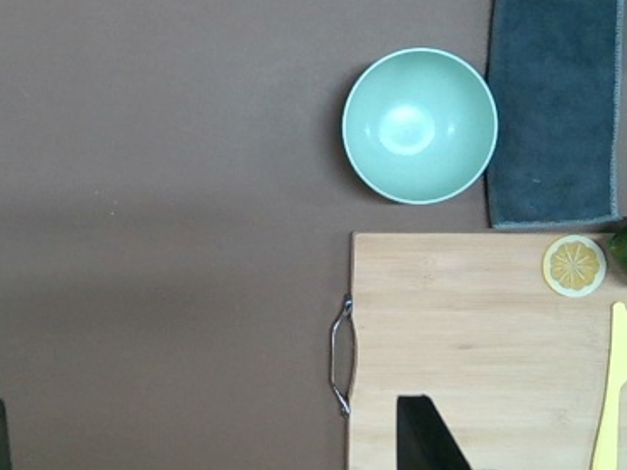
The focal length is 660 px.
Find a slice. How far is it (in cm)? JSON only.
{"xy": [575, 263], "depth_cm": 60.6}
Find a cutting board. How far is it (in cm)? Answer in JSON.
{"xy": [460, 326], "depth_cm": 61.1}
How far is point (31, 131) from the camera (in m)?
0.612
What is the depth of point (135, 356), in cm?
62.4
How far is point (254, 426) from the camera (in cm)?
62.7
